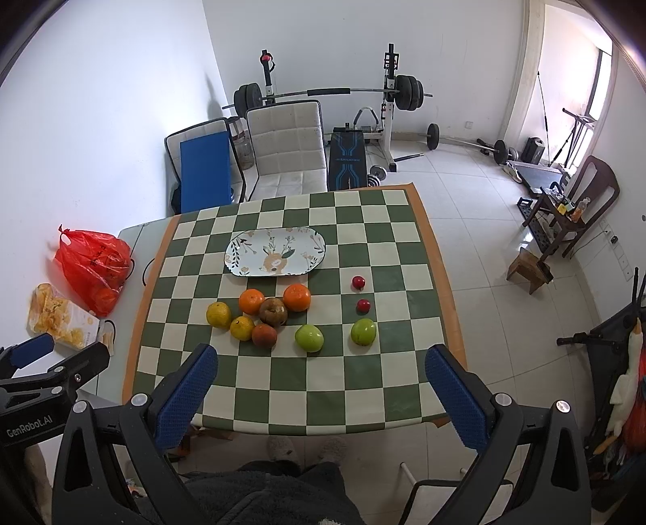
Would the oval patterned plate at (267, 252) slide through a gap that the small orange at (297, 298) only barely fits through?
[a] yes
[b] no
b
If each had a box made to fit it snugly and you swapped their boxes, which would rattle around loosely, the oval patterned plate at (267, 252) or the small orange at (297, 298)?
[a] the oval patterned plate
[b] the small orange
b
